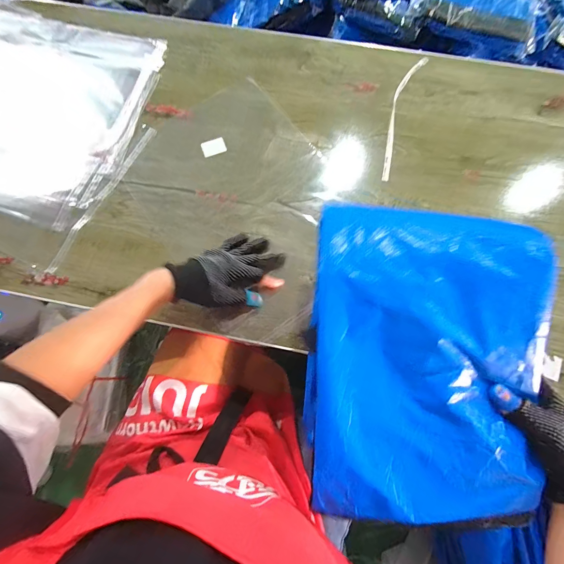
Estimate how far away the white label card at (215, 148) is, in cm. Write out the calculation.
Edge pixels: (202, 151), (225, 144)
True span ~ 4.3 cm
Span in the image = sqrt((225 - 202)**2 + (151 - 144)**2) = 24 px
Focal length ~ 300 px
Depth = focal length * true span / span in the image = 300 * 4.3 / 24 = 53.8 cm
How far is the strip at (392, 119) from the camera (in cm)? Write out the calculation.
Edge pixels: (423, 57), (381, 181)
True span ~ 23.2 cm
Span in the image = sqrt((423 - 381)**2 + (181 - 57)**2) = 131 px
Depth = focal length * true span / span in the image = 300 * 23.2 / 131 = 53.1 cm
